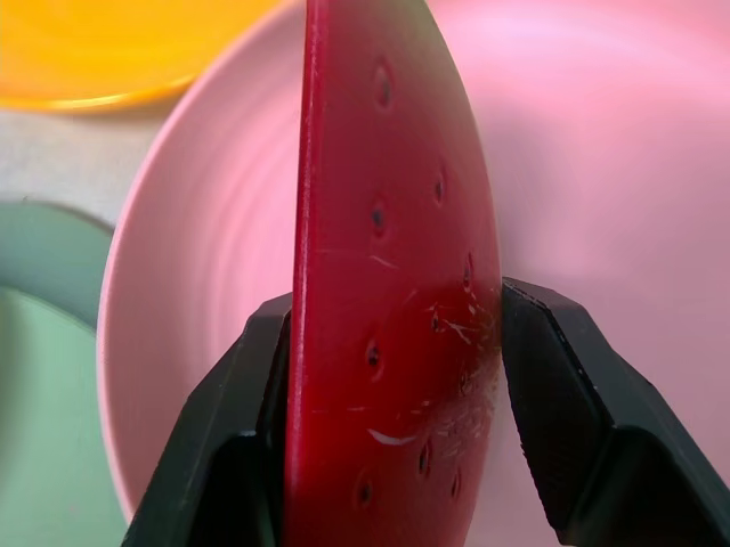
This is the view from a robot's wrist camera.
What's the depth to the watermelon wedge at (394, 286)? Tell me briefly. Answer: Depth: 6.5 cm.
How far away from the viewer does the centre-frame pink plate at (593, 171) sit? Answer in a sentence. Answer: That's 12.7 cm.
So how far away from us is the surface at (269, 364) in this picture? Tell me briefly. Answer: Estimated at 6.8 cm.
What's the z-distance of the surface at (422, 319) from the camera? Tell me briefly. Answer: 6.9 cm or so.
Check which of the surface at (592, 136) and the surface at (383, 315) is farther from the camera. Tell me briefly. Answer: Looks like the surface at (592, 136).
